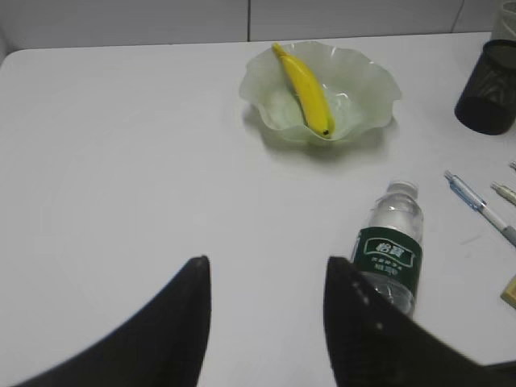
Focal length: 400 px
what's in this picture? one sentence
A gripper's view of a white table with a banana in a pale green bowl, a bottle lying down, a dark cup-like object and a few pen-like items.
Along the approach vector, what's the offset from the TCP to the bottle at [391, 249]?
20.8 cm
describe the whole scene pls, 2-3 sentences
A white tabletop with a pale green wavy-edged bowl holding a banana near the back. A clear bottle with a dark green label lies on the right, with a black cup-like object and some pen-like items near the right edge. Two dark gripper fingers reach in from the bottom, and the left side of the table is empty.
is the bottle at [391, 249] on the gripper's right side
Yes
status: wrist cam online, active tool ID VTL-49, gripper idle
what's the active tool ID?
VTL-49
